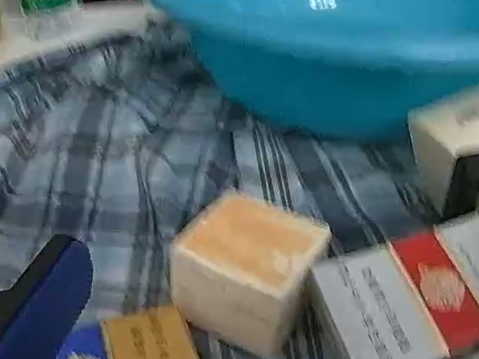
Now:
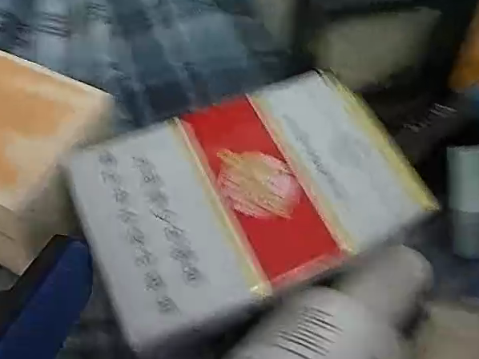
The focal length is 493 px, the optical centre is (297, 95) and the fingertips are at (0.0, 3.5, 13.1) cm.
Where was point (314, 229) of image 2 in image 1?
[476, 317]
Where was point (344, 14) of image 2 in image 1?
out of view
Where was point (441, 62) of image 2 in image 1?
out of view
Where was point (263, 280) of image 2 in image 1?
[445, 348]
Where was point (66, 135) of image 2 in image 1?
[311, 254]
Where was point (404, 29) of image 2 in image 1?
out of view
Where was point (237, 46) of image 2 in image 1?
[397, 199]
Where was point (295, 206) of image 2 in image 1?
[465, 302]
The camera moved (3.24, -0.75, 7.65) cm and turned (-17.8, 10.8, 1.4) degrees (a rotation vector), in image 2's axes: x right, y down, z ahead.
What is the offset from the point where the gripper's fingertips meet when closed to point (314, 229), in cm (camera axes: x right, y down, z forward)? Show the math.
Same point in image 1: (476, 317)
Lens distortion: too large to triangulate
Depth by eye: about 12.2 cm
Right of the camera = (x - centre x) * depth / focal length = (314 - 297) * 12.2 / 493 = 0.4 cm
Down from the camera = (y - centre y) * depth / focal length = (229 - 95) * 12.2 / 493 = 3.3 cm
Offset = (right, down, depth) - fingertips = (0.4, 3.3, 12.2) - (0.0, 3.5, 13.1) = (0.4, -0.2, -0.9) cm
Is that point where the fingertips would close? yes
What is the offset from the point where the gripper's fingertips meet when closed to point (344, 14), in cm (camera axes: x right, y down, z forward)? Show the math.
Same point in image 1: out of view, so can't triangulate
Depth by eye: about 14.8 cm
Right of the camera = (x - centre x) * depth / focal length = (344 - 297) * 14.8 / 493 = 1.4 cm
Down from the camera = (y - centre y) * depth / focal length = (14 - 95) * 14.8 / 493 = -2.4 cm
Offset = (right, down, depth) - fingertips = (1.4, -2.4, 14.8) - (0.0, 3.5, 13.1) = (1.4, -5.9, 1.7) cm
Is that point where the fingertips would close? no
